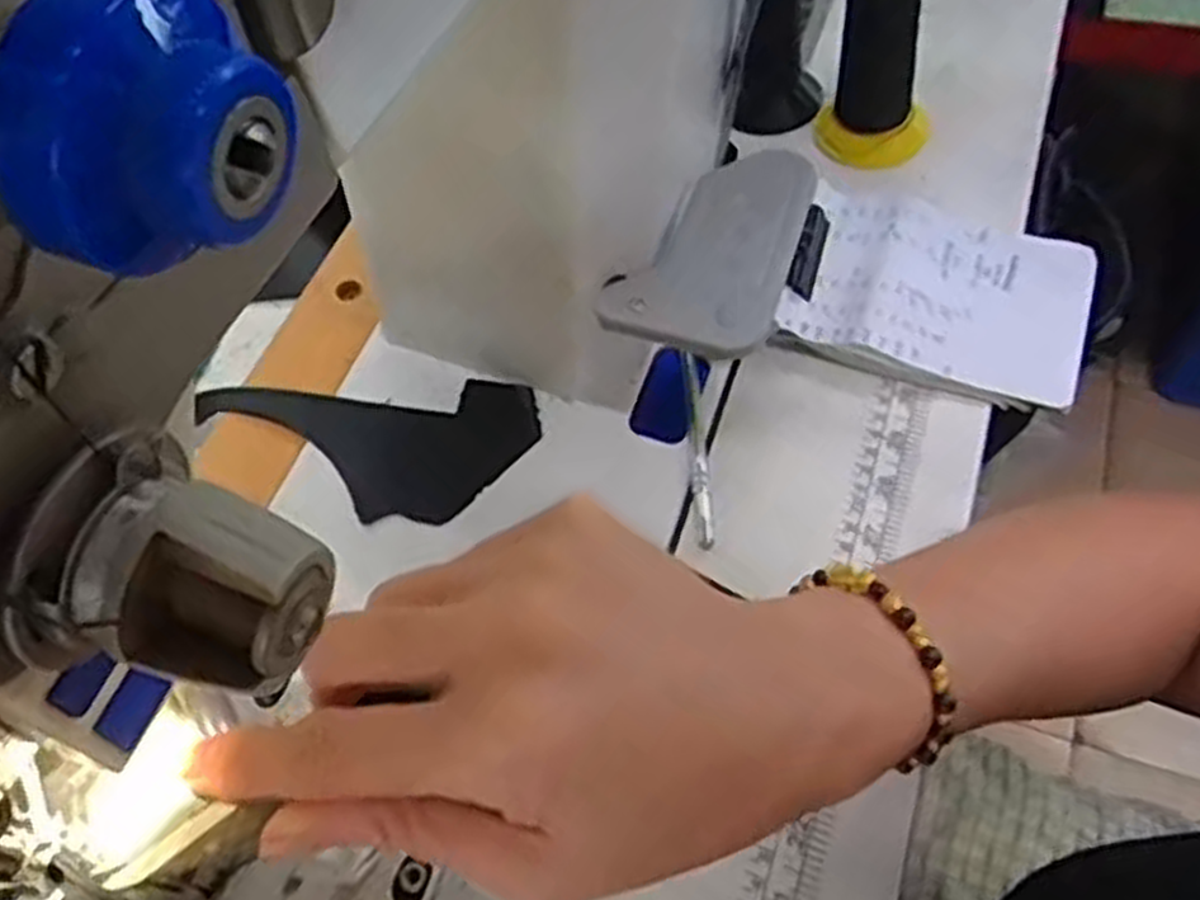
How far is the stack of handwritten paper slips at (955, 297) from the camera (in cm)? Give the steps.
Endpoints: (783, 291), (1080, 372)
Real span: about 15.5 cm
Apparent span = sqrt((1080 - 783)^2 + (372 - 291)^2) = 308 px
Focal length: about 1000 px
Distance = focal length * real span / apparent span = 1000 * 15.5 / 308 = 50.3 cm
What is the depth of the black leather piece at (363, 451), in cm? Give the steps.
Endpoints: (195, 421), (537, 410)
Real span: about 16.5 cm
Apparent span = sqrt((537 - 195)^2 + (421 - 410)^2) = 342 px
Distance = focal length * real span / apparent span = 1000 * 16.5 / 342 = 48.2 cm
